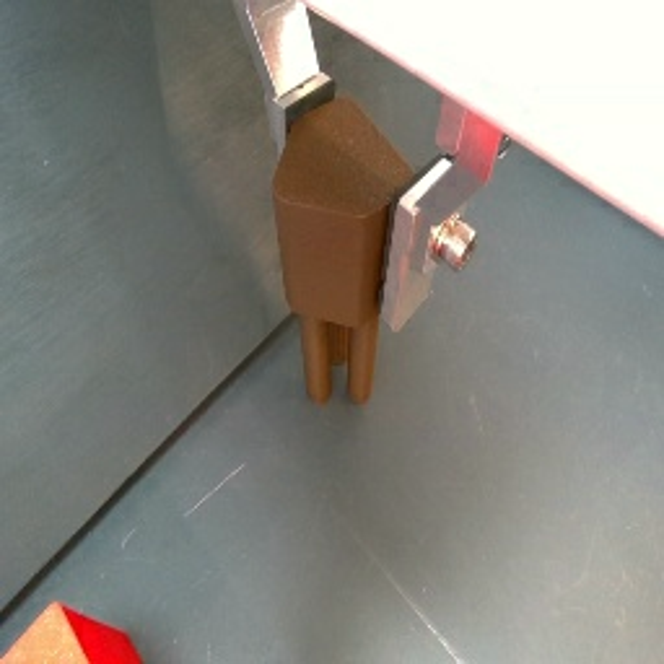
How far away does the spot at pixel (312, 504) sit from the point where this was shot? About 17.6 cm.
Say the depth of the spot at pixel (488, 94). About 7.3 cm.
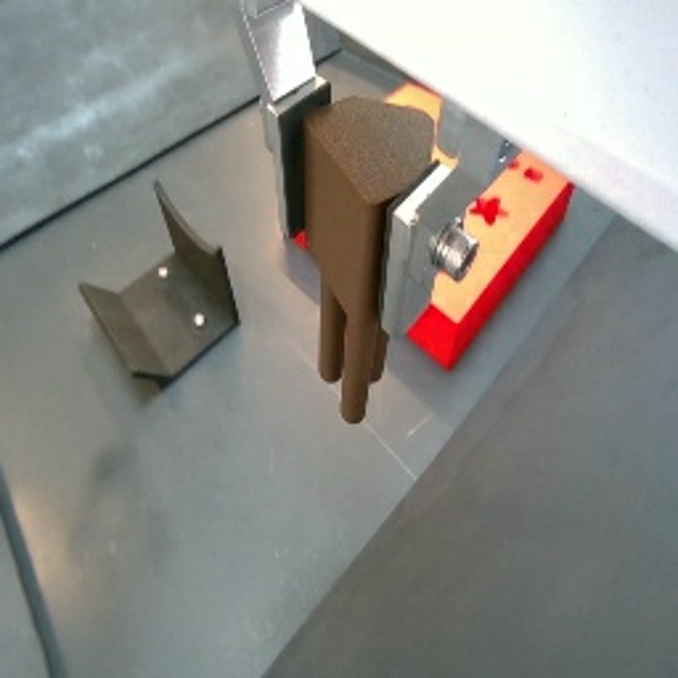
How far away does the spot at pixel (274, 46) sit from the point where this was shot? About 12.1 cm.
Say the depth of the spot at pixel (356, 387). About 16.7 cm.
